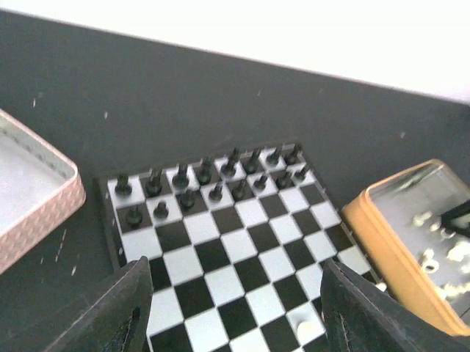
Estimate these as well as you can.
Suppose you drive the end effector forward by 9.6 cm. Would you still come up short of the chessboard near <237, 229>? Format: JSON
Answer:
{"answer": true}
